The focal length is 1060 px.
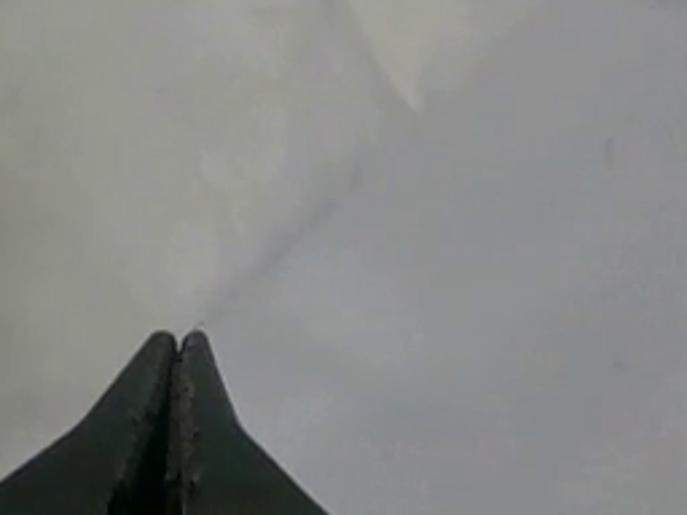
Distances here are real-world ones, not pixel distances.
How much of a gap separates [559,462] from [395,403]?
0.108 metres

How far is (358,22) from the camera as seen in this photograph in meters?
0.365

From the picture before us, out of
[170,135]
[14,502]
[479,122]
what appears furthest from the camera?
[479,122]

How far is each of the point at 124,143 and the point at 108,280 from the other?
41 millimetres

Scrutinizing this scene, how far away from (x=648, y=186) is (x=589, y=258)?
52 mm

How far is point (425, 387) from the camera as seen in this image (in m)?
0.405

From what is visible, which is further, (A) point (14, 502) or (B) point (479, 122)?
(B) point (479, 122)

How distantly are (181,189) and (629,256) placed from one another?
0.801 ft

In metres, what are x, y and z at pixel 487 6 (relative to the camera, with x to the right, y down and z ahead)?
(0.054, -0.096, 0.409)

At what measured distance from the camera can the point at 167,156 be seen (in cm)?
31.7

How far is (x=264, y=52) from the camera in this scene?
338 millimetres

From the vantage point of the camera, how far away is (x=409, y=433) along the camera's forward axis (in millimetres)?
401

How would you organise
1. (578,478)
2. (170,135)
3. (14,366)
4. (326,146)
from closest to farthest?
(14,366), (170,135), (326,146), (578,478)

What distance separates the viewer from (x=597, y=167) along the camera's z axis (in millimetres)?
466

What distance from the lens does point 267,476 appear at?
0.095 meters

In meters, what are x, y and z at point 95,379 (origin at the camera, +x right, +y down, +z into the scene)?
(-0.074, 0.036, 0.306)

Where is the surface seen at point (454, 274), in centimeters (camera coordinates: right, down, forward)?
(4.1, 0.6, 41.1)

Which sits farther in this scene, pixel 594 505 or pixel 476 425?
pixel 594 505

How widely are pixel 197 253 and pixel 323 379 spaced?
71mm

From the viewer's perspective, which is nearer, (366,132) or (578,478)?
(366,132)

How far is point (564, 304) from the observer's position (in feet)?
1.510

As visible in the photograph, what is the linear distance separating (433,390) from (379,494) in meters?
0.045

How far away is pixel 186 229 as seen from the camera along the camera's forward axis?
1.061ft
